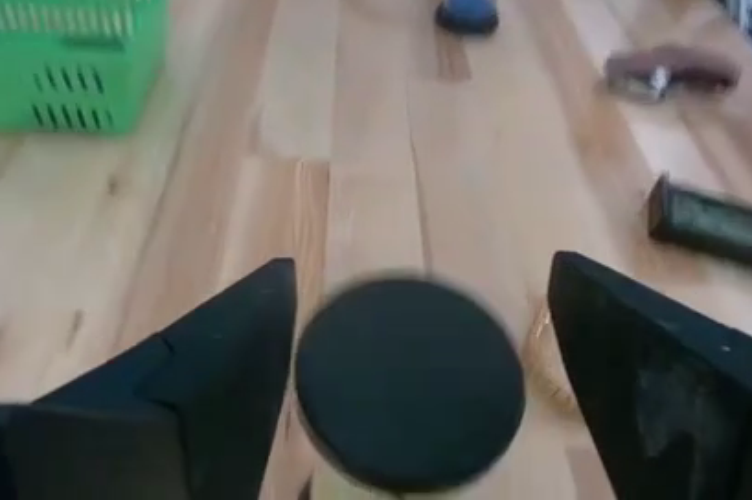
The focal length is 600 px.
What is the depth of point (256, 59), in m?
0.371
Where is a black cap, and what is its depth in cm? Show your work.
Pixel: (409, 374)
Edges: (296, 386), (524, 386)
Span in pixels = 524 − 296 = 228 px
True span ≈ 4.5 cm
Depth = focal length × true span / span in pixels = 600 × 4.5 / 228 = 11.8 cm
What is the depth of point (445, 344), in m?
0.123
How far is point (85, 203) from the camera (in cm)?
27.2
